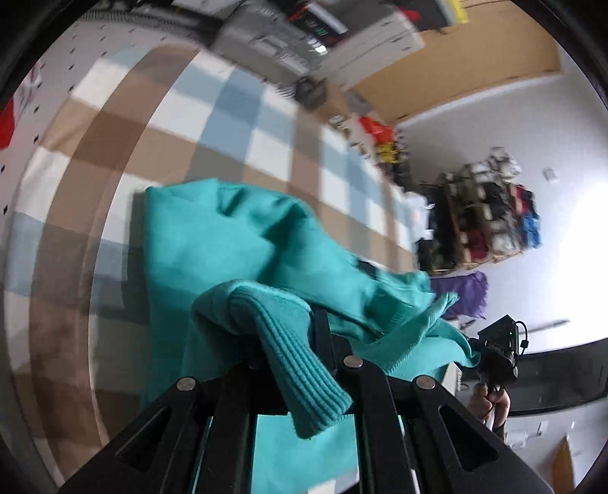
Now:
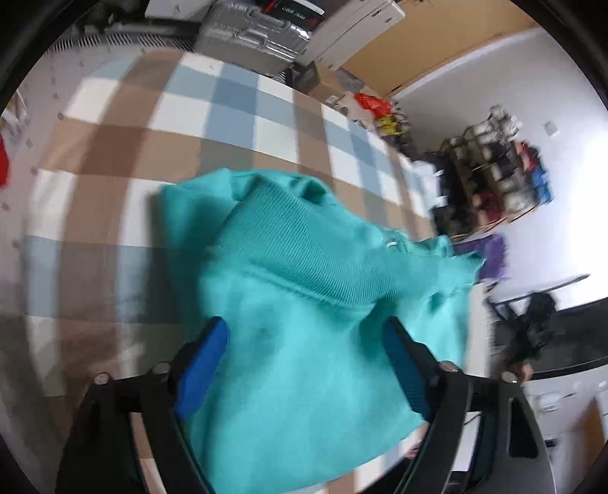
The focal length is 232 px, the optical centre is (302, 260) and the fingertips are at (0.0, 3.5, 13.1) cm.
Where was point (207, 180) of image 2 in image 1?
[194, 188]
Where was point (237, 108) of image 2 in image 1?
[238, 117]
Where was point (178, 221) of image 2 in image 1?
[159, 225]
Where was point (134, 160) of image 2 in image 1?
[127, 155]
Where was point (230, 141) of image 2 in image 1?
[224, 151]
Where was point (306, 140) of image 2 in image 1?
[299, 159]
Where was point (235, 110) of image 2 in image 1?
[235, 118]
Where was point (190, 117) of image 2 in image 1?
[190, 119]
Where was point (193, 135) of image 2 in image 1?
[190, 138]
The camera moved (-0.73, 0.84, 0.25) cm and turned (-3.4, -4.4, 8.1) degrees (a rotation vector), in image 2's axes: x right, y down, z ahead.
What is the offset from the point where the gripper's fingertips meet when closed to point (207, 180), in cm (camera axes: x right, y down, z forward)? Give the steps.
Match in image 1: (194, 188)
Lens distortion: too large to triangulate
Depth by eye ≈ 17.2 cm
Right of the camera ≈ -7.8 cm
Down from the camera ≈ -6.5 cm
From the fingertips = (right, down, depth) - fingertips = (-7.8, -6.5, 17.2) - (0.0, 3.5, 13.1) = (-7.8, -10.0, 4.1) cm
Between the fingers? no
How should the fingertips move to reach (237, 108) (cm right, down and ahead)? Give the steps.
Match in image 1: (238, 117)
Lens distortion: too large to triangulate
Depth by eye ≈ 23.5 cm
Right of the camera ≈ -8.0 cm
Down from the camera ≈ -18.9 cm
From the fingertips = (right, down, depth) - fingertips = (-8.0, -18.9, 23.5) - (0.0, 3.5, 13.1) = (-8.0, -22.4, 10.4) cm
Between the fingers? no
